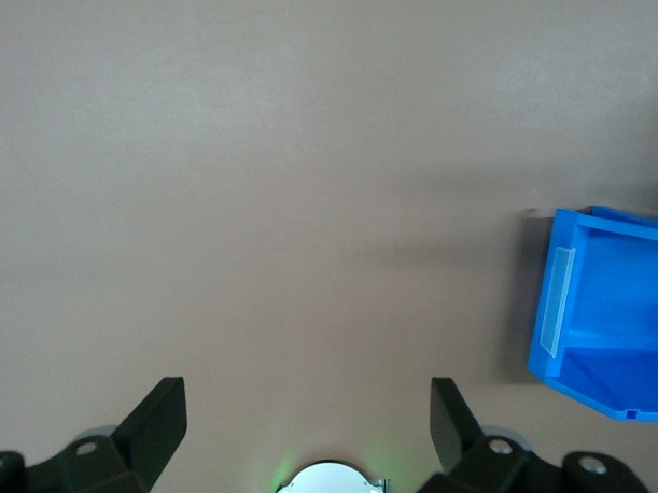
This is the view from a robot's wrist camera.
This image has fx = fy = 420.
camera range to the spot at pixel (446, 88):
547mm
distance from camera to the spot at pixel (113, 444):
110mm
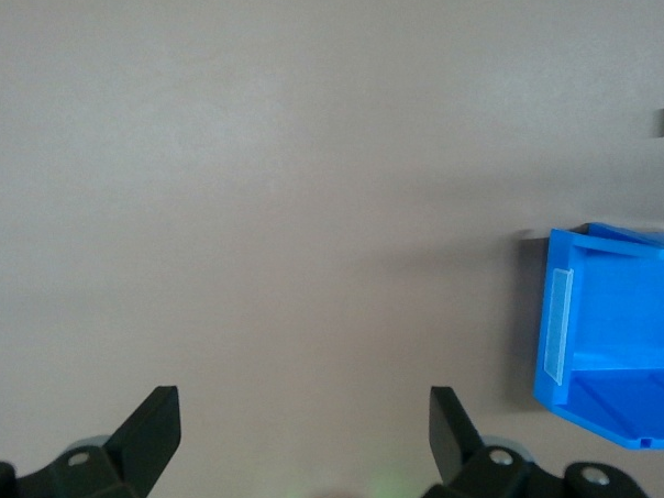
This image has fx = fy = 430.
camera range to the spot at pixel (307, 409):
649mm
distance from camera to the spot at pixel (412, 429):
653mm
